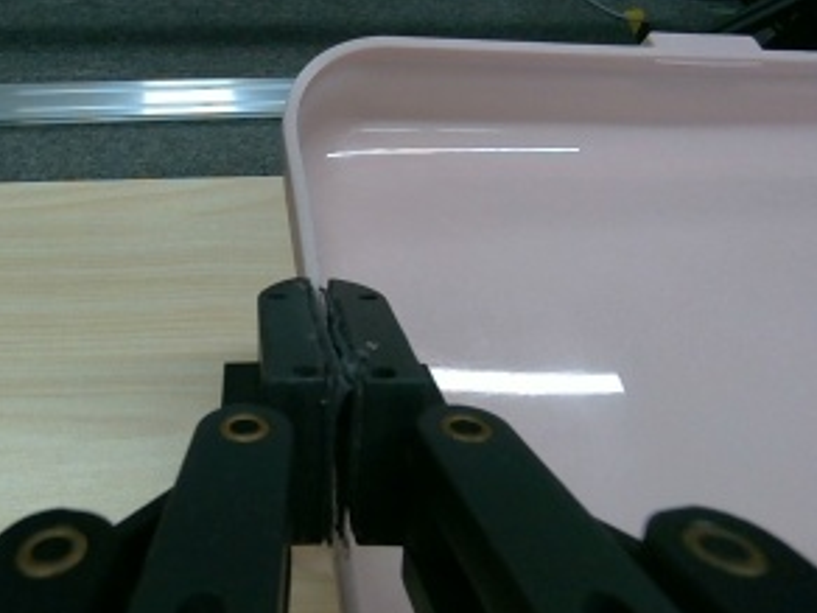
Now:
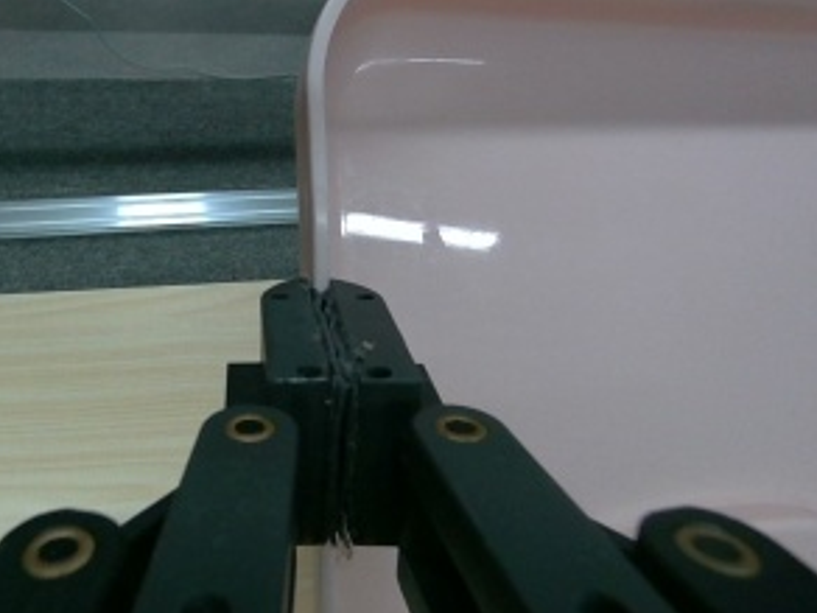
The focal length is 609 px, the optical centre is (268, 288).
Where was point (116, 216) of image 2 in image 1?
[140, 104]
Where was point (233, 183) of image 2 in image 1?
[267, 69]
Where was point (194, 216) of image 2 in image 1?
[223, 105]
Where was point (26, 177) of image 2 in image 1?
[43, 57]
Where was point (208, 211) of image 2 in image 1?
[239, 100]
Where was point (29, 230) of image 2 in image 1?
[47, 116]
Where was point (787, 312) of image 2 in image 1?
out of view
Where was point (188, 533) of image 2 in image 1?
on the gripper
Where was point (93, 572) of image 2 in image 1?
on the gripper
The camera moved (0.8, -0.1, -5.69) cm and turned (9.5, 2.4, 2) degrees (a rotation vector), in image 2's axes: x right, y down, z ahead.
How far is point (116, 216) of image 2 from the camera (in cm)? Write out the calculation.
Same point in image 1: (140, 104)
Lens distortion: small
With the camera's turn undone = (140, 104) rotated by (-9.5, -2.4, -2) degrees = (114, 213)
Parallax in y = 213 - 216 = -3 px, too small to triangulate
Estimated depth: about 115.4 cm
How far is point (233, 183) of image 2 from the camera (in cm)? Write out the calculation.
Same point in image 1: (267, 69)
Lens distortion: small
With the camera's turn undone = (267, 69) rotated by (-9.5, -2.4, -2) degrees = (236, 178)
Parallax in y = 178 - 183 = -5 px, too small to triangulate
Estimated depth: about 127.5 cm
